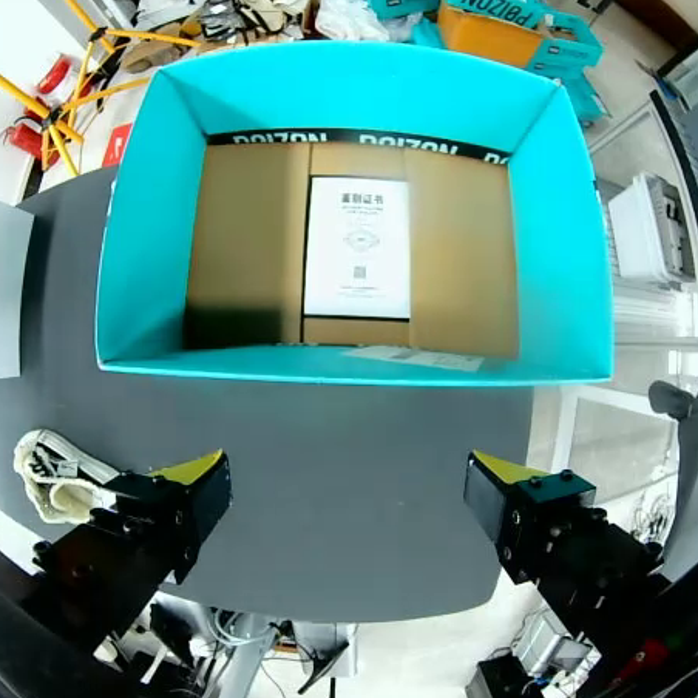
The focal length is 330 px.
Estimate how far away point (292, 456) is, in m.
0.352
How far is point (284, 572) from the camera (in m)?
0.354
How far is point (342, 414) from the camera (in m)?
0.351
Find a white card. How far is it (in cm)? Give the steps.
Location: (357, 249)
Edge pixels: (307, 246), (408, 250)
Size in the image = √((408 - 307)² + (250 - 246)²) = 101 px
True size ≈ 11.2 cm
Distance from the camera = focal length · true size / size in the image = 330 · 11.2 / 101 = 36.6 cm
